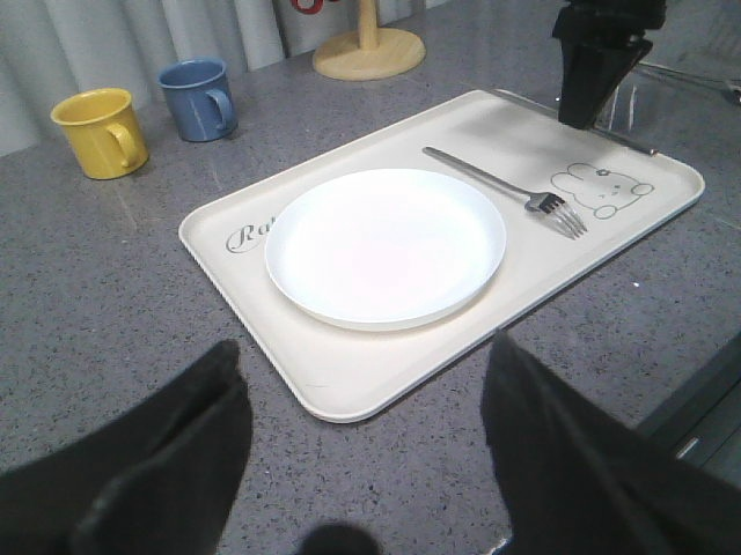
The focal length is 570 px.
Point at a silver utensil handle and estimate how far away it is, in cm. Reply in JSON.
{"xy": [431, 150], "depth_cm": 56.0}
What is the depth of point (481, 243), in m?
0.43
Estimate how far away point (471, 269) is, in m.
0.42
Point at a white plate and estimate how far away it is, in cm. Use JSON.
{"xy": [379, 249], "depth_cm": 44.9}
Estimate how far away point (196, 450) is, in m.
0.08
